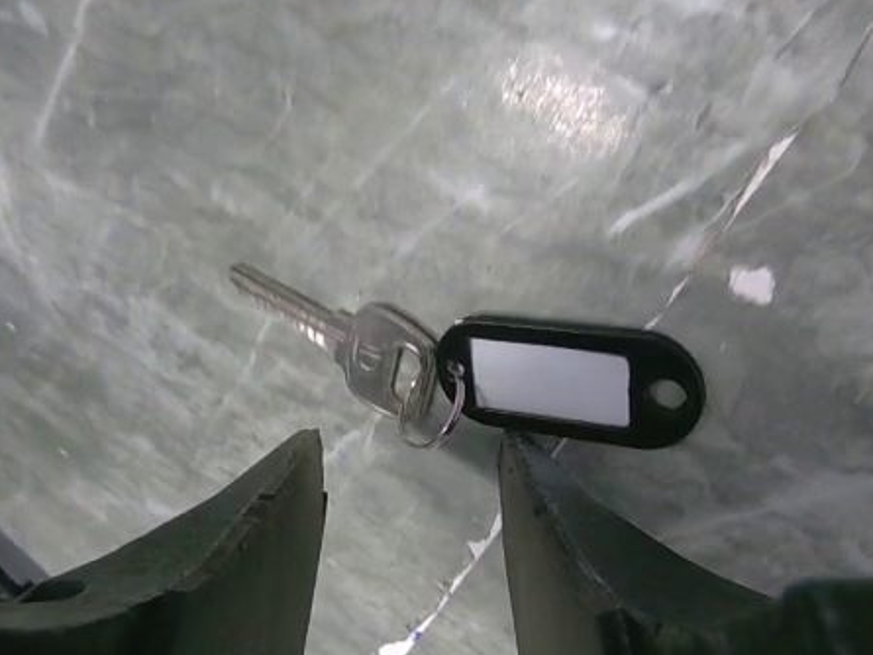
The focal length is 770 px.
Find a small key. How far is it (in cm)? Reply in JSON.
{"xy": [607, 385], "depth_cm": 13.3}
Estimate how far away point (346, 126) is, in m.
0.138
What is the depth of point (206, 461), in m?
0.207
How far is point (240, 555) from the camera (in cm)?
8.8
